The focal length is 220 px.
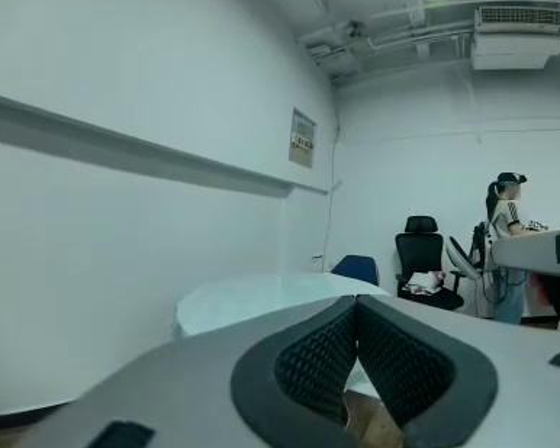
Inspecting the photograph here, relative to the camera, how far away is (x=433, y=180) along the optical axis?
1826mm

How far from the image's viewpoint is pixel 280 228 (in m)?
2.114

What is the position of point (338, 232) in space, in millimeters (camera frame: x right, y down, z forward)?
(667, 110, 2477)

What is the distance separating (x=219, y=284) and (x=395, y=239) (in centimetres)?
162.1

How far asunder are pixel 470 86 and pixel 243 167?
246.9cm

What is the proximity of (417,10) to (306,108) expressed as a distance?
1446 millimetres

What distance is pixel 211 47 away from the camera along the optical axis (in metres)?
1.155

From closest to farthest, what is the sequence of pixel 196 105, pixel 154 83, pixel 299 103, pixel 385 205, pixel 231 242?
1. pixel 154 83
2. pixel 196 105
3. pixel 231 242
4. pixel 299 103
5. pixel 385 205

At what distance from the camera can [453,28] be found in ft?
3.764

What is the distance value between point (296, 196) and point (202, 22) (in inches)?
63.36

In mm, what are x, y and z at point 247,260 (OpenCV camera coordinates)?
(-263, 289, 1816)

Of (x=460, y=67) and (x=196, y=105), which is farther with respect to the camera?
(x=460, y=67)

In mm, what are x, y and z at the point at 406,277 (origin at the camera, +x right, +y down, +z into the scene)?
(1057, 500, 1663)

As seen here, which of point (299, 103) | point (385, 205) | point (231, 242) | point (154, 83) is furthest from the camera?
point (385, 205)

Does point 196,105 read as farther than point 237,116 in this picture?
No

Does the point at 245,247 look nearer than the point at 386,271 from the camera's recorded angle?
Yes

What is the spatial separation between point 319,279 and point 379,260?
1204 millimetres

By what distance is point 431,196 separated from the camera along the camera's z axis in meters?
1.846

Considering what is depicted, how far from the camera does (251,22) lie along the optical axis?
1325 mm

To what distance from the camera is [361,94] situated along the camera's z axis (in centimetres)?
226.5

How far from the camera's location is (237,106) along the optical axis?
140.4 cm

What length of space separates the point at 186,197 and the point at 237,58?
3.286 feet

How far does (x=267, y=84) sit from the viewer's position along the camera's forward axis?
5.181 feet
